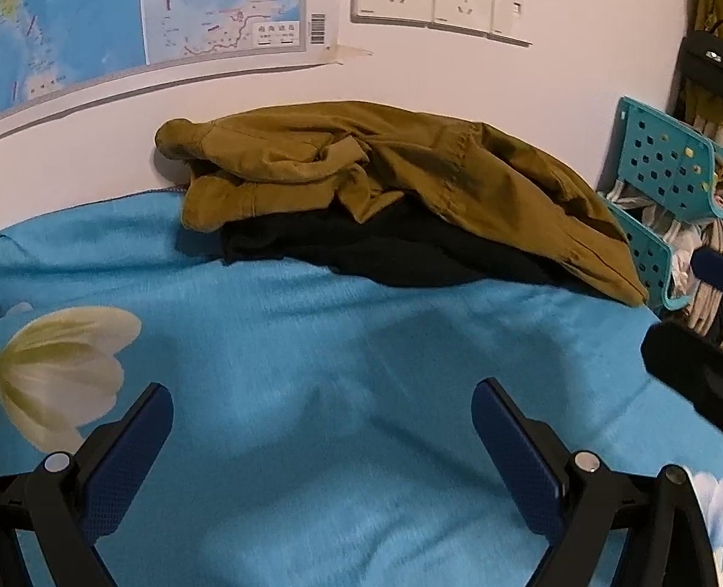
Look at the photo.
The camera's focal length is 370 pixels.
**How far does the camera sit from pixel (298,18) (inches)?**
9.7

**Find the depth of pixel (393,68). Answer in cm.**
31.8

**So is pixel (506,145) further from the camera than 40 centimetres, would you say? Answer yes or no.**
No

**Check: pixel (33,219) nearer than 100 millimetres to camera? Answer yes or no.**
No

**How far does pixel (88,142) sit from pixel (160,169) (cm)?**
7.8

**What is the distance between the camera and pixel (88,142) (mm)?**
238

